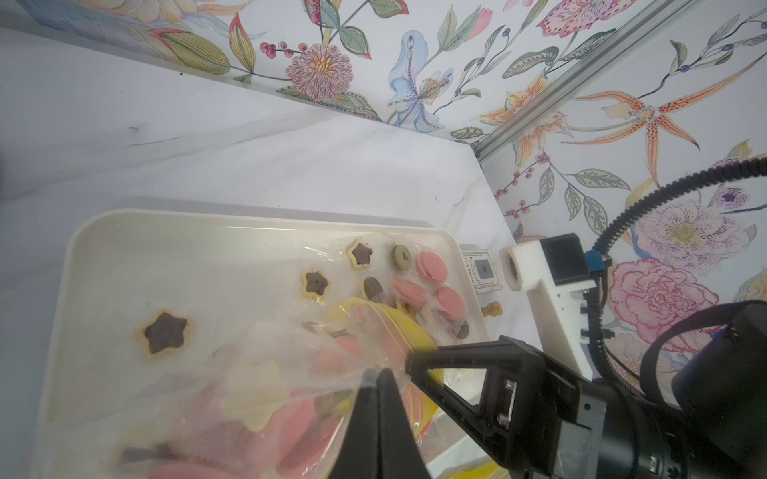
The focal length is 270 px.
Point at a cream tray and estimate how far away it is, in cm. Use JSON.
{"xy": [166, 218], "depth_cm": 20.2}
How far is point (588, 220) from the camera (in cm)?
54.6
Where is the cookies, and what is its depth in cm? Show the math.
Location: (166, 334)
Opposite edges: (158, 314), (173, 349)
Span in the image = sqrt((173 - 158)^2 + (349 - 314)^2) = 38 px
True span: about 2.5 cm
Depth = focal length * true span / span in the image = 270 * 2.5 / 38 = 17.8 cm
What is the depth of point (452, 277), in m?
0.37
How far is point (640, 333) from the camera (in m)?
0.49
